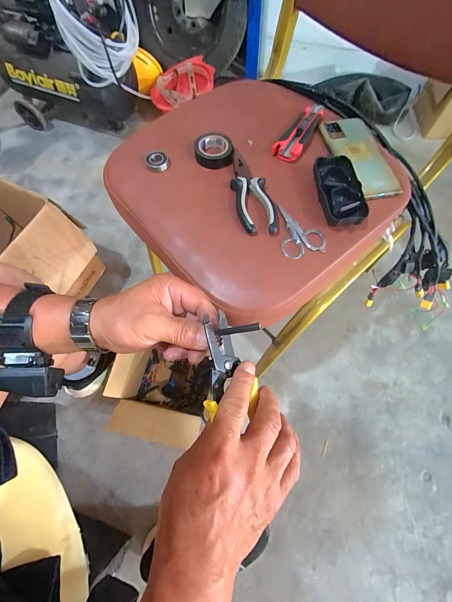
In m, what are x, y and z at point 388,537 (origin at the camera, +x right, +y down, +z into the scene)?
(0.346, 0.504, 0.592)

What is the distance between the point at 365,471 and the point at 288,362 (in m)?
0.29

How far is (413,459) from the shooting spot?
0.64m

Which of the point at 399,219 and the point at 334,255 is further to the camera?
the point at 399,219

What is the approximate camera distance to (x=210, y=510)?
0.19m

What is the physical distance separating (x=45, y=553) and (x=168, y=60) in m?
1.58

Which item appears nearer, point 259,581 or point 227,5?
point 259,581

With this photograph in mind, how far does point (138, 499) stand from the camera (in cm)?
62.7

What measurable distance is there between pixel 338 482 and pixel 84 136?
1414mm

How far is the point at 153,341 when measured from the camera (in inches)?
9.92

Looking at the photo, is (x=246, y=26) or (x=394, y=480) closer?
(x=394, y=480)

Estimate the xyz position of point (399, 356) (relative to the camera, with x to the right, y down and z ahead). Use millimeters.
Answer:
(462, 146, 738)

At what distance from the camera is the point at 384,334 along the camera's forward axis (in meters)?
0.76

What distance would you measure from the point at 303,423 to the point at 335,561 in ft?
0.87

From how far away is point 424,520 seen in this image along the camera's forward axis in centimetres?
60.1

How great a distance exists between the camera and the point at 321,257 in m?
0.36

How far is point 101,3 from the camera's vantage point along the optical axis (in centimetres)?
82.8

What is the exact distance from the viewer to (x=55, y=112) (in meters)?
1.10

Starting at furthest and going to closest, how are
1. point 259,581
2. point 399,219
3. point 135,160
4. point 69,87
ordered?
1. point 69,87
2. point 259,581
3. point 399,219
4. point 135,160

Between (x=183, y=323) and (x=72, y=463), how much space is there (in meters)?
0.65

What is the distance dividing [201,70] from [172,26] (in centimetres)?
26.7

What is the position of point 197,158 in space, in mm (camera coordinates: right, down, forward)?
(-42, -212, 414)

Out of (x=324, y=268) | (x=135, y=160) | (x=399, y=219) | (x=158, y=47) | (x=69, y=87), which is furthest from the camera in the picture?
(x=158, y=47)
